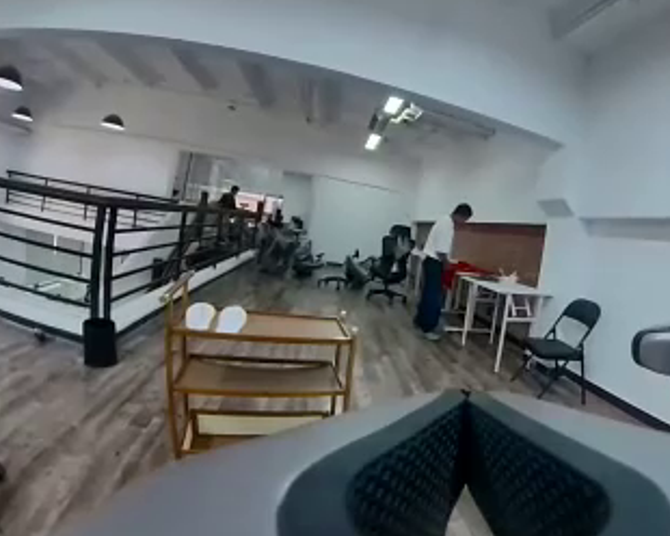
From where the picture was taken, pixel column 617, row 74 is about 1.7 meters away.
Seen from the camera, pixel column 353, row 292 lies at a depth of 5.4 meters.
The distance from the camera to pixel column 476, row 9 is 2.0 meters.
The camera is separated from pixel column 390, row 325 by 3.8 meters.
The z-distance from the camera to pixel column 407, row 385 is 2.3 meters.
Comparing how far pixel column 511, row 7 and pixel column 197, row 143 are from the camera, the farther is pixel column 197, row 143.
